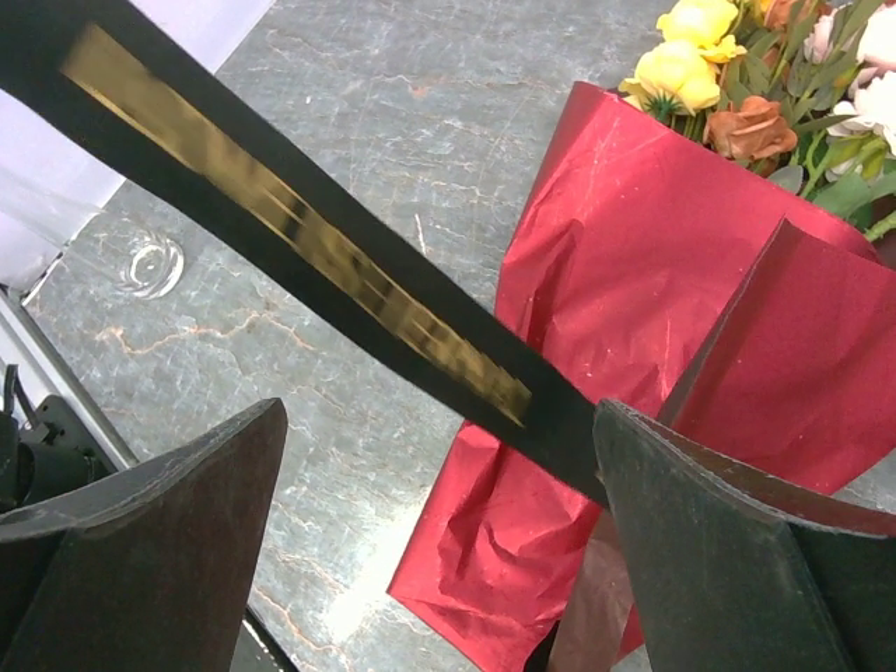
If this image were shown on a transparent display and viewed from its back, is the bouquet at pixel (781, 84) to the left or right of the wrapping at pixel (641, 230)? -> Left.
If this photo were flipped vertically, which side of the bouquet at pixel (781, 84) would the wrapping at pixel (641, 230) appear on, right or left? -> Left.
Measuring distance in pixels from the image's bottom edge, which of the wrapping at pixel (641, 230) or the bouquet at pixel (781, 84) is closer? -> The wrapping.
